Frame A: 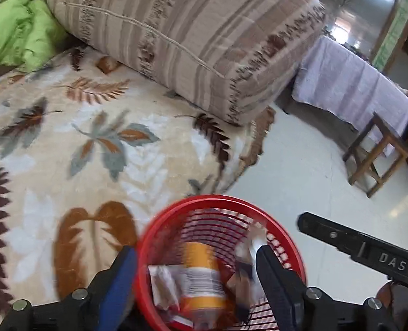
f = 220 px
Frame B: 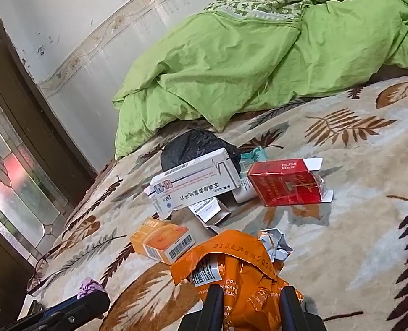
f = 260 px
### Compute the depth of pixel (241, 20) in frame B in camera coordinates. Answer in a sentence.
Pixel (241, 20) in frame B is at a depth of 614 millimetres.

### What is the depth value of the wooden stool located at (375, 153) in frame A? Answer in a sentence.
The distance from the camera to the wooden stool located at (375, 153) in frame A comes out to 1135 millimetres.

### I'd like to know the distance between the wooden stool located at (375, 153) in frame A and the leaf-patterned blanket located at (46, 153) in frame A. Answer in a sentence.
As the crow flies, the wooden stool located at (375, 153) in frame A to the leaf-patterned blanket located at (46, 153) in frame A is 1605 millimetres.

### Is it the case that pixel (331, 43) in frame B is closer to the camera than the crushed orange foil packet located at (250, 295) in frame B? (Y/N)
N

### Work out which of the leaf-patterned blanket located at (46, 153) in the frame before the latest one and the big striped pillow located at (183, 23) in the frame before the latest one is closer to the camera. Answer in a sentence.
Out of the leaf-patterned blanket located at (46, 153) in the frame before the latest one and the big striped pillow located at (183, 23) in the frame before the latest one, closest to the camera is the leaf-patterned blanket.

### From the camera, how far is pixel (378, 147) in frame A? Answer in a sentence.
Measured from the camera, pixel (378, 147) in frame A is 1106 millimetres away.

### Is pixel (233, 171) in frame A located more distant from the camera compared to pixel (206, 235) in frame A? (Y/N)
Y

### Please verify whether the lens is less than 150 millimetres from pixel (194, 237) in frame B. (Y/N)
N

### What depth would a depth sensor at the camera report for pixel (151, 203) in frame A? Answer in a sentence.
From the lens, pixel (151, 203) in frame A is about 270 millimetres away.

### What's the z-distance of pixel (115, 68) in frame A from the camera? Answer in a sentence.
Pixel (115, 68) in frame A lies at roughly 541 millimetres from the camera.

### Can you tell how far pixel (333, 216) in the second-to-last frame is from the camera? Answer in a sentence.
Seen from the camera, pixel (333, 216) in the second-to-last frame lies at a depth of 1028 millimetres.

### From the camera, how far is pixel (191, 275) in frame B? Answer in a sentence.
Seen from the camera, pixel (191, 275) in frame B lies at a depth of 130 millimetres.

